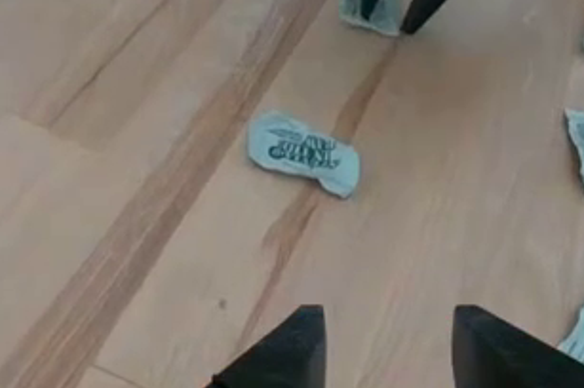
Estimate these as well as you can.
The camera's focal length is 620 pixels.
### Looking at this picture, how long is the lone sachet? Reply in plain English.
The overall length of the lone sachet works out to 54 millimeters.

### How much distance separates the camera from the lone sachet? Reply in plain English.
In camera coordinates, the lone sachet has a depth of 285 millimeters.

